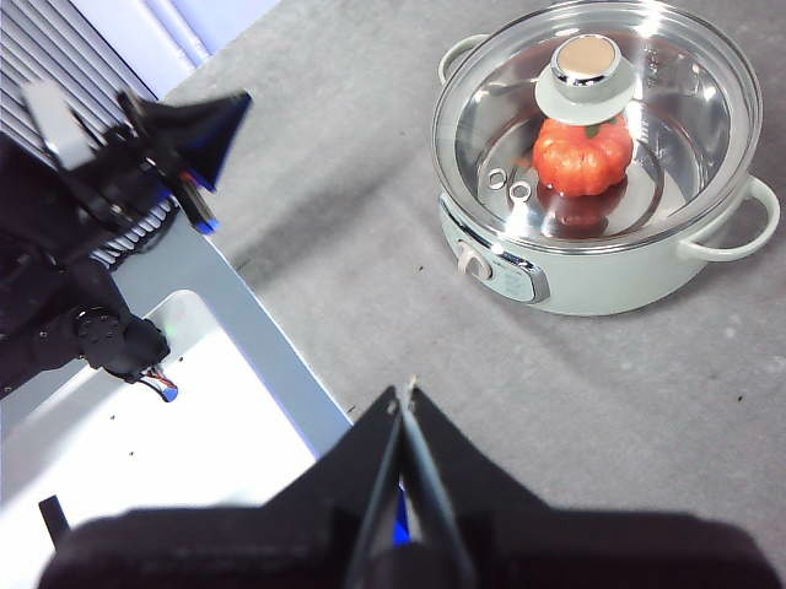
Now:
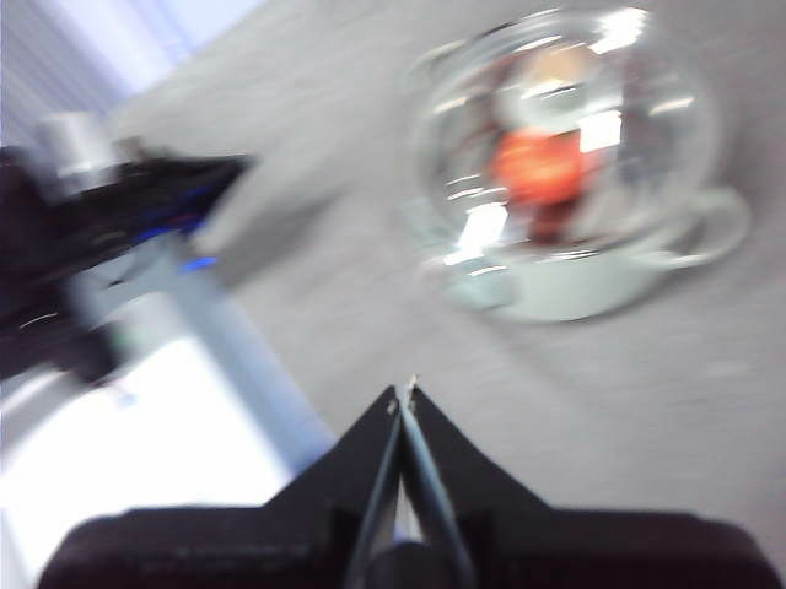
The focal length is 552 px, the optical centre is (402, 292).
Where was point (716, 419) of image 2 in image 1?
[764, 417]
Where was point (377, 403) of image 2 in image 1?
on the gripper
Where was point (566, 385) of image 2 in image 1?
[606, 381]
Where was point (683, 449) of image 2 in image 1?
[729, 448]
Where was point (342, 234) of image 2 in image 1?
[375, 226]
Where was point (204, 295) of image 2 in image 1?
[239, 287]
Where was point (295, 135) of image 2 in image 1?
[328, 126]
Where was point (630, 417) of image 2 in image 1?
[673, 414]
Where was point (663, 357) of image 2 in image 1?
[709, 352]
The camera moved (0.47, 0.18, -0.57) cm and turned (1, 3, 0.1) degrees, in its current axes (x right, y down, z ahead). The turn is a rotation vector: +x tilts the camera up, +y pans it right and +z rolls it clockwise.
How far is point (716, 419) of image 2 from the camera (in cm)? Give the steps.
Match in image 1: (764, 417)
Lens distortion: small
Without the rotation = (764, 417) rotated by (-1, -3, -0.1) degrees = (726, 422)
Disparity in x = 726 - 716 = 10 px
Pixels from centre = 726 - 402 = 324 px
Depth = (focal length * move right - pixels from centre * move ahead) / disparity = (552 * 0.47 - 324 * (-0.57)) / 10 = (259.44 - (-184.68)) / 10 = 444.12 / 10 = 44.4 cm
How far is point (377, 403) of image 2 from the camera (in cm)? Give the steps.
Match in image 1: it moves with the camera, so can't triangulate
Depth by eye ≈ 11.6 cm
